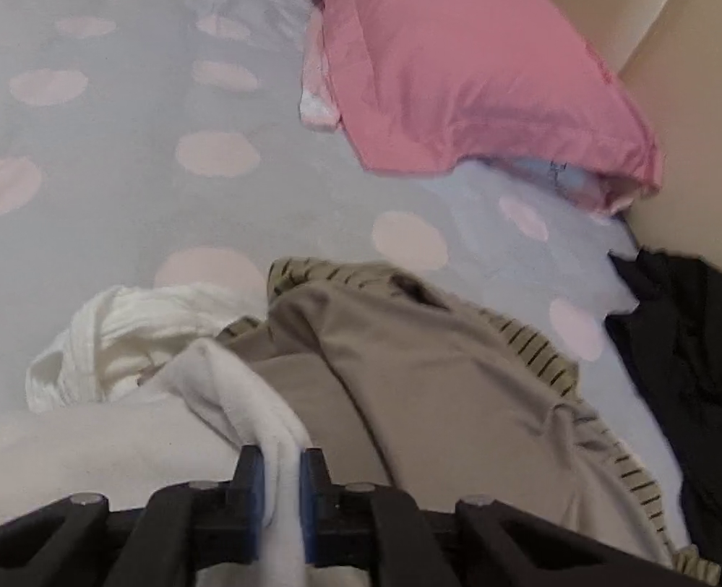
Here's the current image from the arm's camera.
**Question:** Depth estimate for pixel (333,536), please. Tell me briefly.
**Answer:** Depth: 8.7 cm.

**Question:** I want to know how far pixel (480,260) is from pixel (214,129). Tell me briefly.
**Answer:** Roughly 26.8 cm.

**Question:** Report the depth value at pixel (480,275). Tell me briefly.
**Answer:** It's about 47.4 cm away.

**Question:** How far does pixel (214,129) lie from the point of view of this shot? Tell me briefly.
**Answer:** About 46.1 cm.

